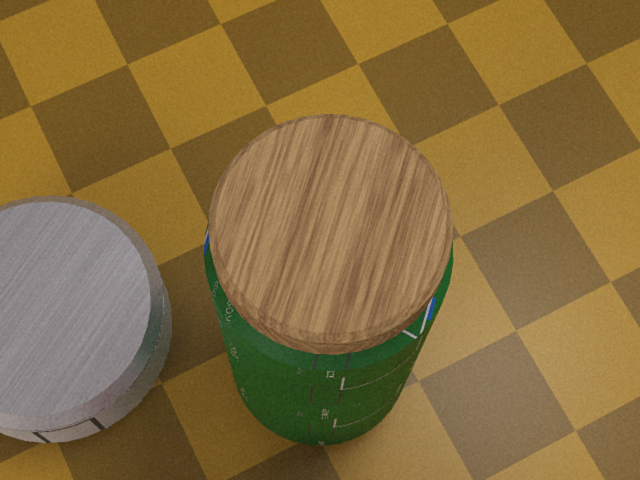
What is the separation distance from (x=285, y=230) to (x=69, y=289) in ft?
0.45

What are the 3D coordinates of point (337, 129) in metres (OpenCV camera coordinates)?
(0.004, -0.028, 0.264)

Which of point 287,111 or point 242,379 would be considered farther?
point 287,111

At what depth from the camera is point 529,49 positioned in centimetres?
44.2

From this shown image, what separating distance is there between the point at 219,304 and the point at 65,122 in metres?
0.19

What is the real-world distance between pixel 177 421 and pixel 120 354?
1.66 inches

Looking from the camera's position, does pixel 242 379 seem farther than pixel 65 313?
No

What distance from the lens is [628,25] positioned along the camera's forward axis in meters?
0.45

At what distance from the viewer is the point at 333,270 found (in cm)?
25.2

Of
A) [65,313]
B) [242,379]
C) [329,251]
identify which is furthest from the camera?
[65,313]

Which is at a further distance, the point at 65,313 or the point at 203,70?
the point at 203,70

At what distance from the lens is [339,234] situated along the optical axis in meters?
0.26

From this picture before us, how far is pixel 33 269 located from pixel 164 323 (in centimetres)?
4.9

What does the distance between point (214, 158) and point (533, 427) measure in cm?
16.1

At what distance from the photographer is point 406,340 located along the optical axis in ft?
0.87

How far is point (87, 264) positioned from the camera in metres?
0.37

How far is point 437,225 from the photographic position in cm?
25.6

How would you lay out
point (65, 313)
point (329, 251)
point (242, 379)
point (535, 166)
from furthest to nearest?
point (535, 166) → point (65, 313) → point (242, 379) → point (329, 251)

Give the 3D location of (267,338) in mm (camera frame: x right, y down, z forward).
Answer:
(-13, 25, 264)

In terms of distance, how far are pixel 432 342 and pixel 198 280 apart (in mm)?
92

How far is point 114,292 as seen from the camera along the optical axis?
1.204ft

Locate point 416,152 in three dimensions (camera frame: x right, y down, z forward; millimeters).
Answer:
(24, -22, 263)

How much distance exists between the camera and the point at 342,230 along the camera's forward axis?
255 millimetres
